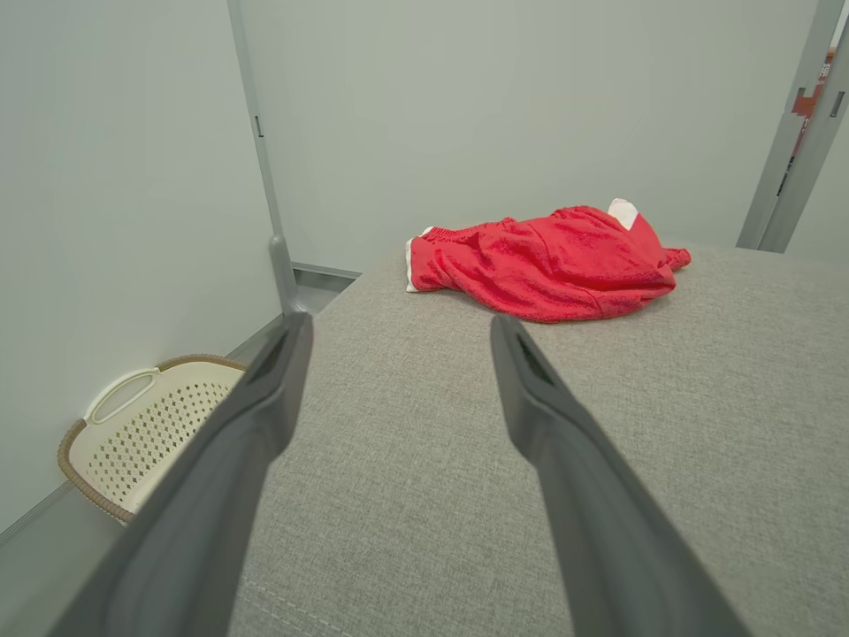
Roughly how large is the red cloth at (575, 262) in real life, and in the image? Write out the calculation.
Actual span ≈ 25.7 cm
Opposite edges: (408, 276), (689, 254)
Span in pixels = sqrt((689 - 408)^2 + (276 - 254)^2) = 282 px
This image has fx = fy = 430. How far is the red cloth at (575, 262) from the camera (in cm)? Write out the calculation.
Distance from the camera = focal length * actual span / span in pixels = 430 * 25.7 / 282 = 39.2 cm
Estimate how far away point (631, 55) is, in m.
0.656
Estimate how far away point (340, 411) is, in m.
0.285
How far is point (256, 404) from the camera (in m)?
0.078
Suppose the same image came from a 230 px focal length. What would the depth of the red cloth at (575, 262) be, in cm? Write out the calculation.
Distance from the camera = focal length * actual span / span in pixels = 230 * 25.7 / 282 = 21.0 cm
